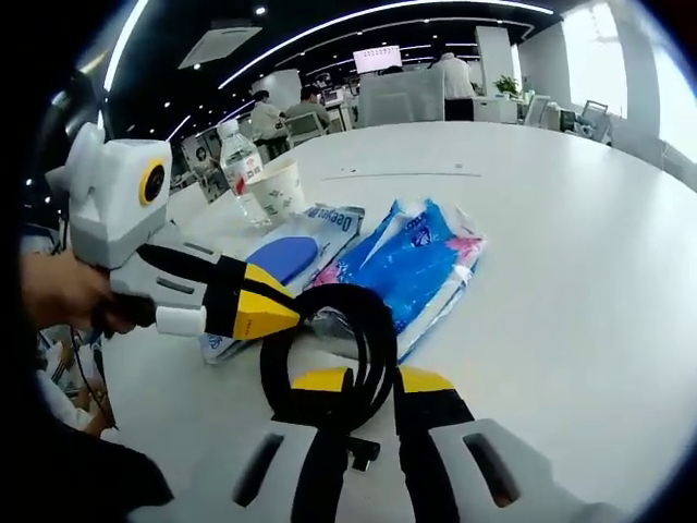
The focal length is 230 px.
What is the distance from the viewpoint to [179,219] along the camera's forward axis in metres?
1.550

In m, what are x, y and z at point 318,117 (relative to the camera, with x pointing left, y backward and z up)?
(0.598, -2.320, 1.799)

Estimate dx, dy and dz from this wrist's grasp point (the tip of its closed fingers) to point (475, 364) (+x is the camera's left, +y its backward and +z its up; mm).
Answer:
(-61, -6, -11)

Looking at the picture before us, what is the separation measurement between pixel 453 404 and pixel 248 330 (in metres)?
0.119

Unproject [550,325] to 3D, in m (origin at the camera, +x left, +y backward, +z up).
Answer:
(-0.142, -0.134, -0.046)

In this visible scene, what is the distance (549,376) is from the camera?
10.8 cm

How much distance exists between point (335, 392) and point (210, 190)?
16.133 feet

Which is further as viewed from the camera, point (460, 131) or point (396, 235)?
point (460, 131)

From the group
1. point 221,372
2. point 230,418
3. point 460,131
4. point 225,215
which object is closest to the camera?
point 230,418

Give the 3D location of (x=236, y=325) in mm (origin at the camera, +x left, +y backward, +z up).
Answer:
(78, -118, -35)

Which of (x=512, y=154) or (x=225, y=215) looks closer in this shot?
(x=512, y=154)

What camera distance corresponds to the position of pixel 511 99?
1.959 m

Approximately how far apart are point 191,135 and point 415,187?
20.058 feet

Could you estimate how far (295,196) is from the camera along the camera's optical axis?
11.71 inches

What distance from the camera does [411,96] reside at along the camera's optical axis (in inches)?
32.62

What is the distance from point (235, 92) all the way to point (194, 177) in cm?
226.6

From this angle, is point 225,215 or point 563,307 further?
point 225,215

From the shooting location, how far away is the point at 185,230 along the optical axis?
1.634 ft

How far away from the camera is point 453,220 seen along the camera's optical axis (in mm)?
242

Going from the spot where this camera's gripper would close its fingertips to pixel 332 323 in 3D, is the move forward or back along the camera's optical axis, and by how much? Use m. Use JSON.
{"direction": "forward", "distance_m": 0.040}

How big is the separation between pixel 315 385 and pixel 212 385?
0.477ft

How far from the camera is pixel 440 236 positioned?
20.2 cm

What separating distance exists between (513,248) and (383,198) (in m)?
0.190

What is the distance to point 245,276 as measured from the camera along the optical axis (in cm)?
14.7

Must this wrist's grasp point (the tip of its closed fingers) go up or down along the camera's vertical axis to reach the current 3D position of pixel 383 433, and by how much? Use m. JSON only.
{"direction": "down", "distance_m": 0.046}

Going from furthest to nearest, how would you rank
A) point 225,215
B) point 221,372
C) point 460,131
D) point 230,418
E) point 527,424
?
point 460,131 > point 225,215 > point 221,372 > point 230,418 > point 527,424

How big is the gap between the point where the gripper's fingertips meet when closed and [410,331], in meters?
0.039
